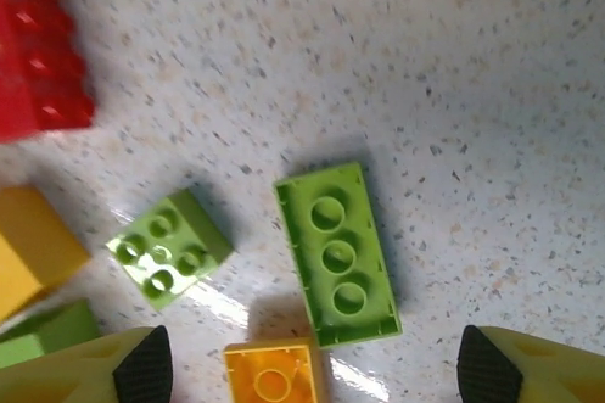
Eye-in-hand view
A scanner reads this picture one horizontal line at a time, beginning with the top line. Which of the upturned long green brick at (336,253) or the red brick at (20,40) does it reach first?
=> the red brick
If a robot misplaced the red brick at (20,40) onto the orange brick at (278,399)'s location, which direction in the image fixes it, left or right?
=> left
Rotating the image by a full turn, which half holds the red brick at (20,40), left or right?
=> left
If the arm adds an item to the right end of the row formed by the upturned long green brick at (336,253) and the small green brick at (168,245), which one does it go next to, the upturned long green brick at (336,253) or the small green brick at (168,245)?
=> the upturned long green brick
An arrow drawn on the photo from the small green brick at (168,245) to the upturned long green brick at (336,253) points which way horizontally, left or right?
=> right
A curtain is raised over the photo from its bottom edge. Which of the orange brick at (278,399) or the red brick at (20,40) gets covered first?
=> the orange brick
